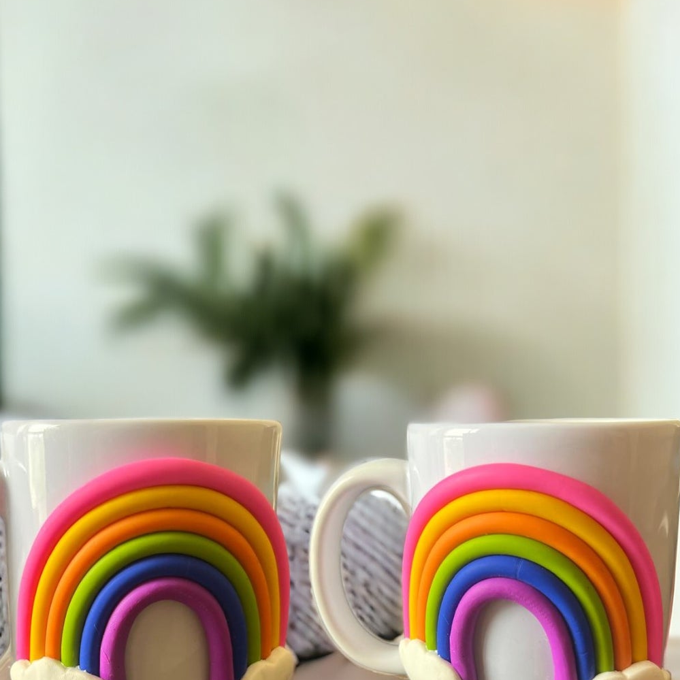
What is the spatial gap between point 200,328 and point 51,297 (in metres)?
0.19

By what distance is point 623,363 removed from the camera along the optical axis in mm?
1230

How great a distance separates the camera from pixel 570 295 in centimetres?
125

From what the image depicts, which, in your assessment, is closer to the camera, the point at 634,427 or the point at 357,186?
the point at 634,427

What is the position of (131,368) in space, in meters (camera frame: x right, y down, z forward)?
(-0.26, 0.04, 1.18)

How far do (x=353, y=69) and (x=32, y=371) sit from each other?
0.57m

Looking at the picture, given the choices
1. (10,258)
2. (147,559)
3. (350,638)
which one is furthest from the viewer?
(10,258)

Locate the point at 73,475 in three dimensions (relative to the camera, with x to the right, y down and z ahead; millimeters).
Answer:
(-92, 47, 324)

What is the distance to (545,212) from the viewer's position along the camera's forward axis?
4.12 ft

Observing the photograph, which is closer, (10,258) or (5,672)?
(5,672)

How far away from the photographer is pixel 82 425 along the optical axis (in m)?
0.32

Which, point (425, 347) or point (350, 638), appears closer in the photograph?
point (350, 638)

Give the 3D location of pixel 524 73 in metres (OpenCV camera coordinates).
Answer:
(0.24, -0.35, 1.26)

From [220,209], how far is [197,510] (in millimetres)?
957

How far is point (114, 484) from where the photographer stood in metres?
0.32

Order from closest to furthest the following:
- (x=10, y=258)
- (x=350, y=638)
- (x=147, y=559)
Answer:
1. (x=147, y=559)
2. (x=350, y=638)
3. (x=10, y=258)

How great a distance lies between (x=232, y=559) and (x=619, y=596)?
0.44ft

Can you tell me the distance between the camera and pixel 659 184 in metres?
1.21

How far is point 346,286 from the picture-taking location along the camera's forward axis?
1257 millimetres

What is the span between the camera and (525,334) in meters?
1.26

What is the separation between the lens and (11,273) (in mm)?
1149

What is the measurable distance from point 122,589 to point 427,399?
37.3 inches

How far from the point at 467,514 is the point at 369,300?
36.9 inches
